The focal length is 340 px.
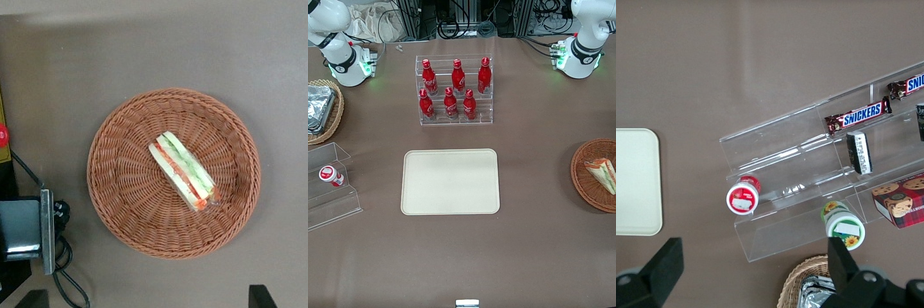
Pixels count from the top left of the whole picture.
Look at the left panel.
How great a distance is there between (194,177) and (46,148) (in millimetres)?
301

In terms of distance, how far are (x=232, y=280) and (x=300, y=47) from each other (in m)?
0.45

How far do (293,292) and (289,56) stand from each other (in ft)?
1.45

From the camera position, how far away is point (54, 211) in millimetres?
638

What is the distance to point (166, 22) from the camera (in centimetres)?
59.7

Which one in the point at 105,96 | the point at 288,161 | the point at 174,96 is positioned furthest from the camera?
the point at 105,96

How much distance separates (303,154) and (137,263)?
377mm

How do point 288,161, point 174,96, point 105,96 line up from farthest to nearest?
point 105,96, point 288,161, point 174,96

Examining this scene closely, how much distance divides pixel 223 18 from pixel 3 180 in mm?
473

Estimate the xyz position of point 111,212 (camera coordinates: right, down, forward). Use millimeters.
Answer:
(-73, 104, 616)

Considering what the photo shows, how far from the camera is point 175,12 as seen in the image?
1.944ft

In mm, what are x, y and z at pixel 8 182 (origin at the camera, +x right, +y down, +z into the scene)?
(-261, 53, 657)

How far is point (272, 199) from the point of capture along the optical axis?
60.8 centimetres

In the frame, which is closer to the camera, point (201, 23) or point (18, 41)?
point (201, 23)

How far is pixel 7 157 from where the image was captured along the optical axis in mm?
656

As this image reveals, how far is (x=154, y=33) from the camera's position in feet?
1.98

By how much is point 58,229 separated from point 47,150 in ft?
0.49

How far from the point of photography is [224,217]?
1.957ft

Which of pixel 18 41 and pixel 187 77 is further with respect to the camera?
pixel 18 41

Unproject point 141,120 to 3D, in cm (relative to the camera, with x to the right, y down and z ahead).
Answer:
(-2.0, -5.7, 60.8)

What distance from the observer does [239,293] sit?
64.4 centimetres

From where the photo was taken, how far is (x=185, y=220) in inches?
24.58

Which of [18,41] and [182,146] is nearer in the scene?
[182,146]
